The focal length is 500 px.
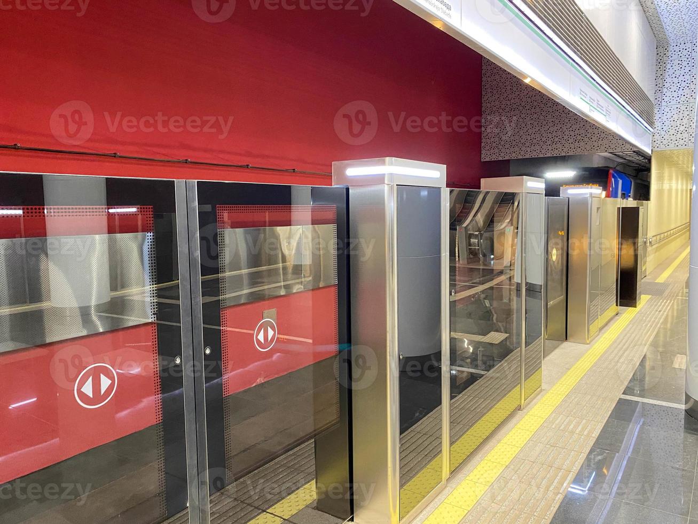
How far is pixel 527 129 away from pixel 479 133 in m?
0.82

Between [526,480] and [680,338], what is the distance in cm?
426

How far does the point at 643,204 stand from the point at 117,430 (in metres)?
8.59

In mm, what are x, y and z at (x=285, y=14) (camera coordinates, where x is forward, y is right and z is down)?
(4305, -540, -2118)

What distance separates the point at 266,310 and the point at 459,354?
4.88 feet

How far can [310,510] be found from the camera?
7.84 ft

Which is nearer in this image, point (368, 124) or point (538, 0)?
point (538, 0)

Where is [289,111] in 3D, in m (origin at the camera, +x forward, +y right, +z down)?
(4.41, -0.53, -1.32)

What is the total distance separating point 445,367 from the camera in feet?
9.14

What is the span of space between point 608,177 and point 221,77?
7386mm

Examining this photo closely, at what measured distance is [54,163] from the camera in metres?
2.76

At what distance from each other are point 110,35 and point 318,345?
225 cm

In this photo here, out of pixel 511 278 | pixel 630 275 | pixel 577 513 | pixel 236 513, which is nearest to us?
pixel 236 513

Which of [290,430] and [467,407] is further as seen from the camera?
[467,407]

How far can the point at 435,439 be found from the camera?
272 cm

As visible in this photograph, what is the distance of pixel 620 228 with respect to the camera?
7684 mm

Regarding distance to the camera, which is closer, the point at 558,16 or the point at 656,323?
the point at 558,16

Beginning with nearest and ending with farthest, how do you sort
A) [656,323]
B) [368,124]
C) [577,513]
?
[577,513], [368,124], [656,323]

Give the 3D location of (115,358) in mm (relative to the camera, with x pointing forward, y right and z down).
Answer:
(1460, -679, 280)

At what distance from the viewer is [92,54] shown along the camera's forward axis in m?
2.87

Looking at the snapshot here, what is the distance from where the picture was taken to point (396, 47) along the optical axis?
604 centimetres

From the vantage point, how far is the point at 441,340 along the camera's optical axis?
2.73 m

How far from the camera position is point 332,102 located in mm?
4949
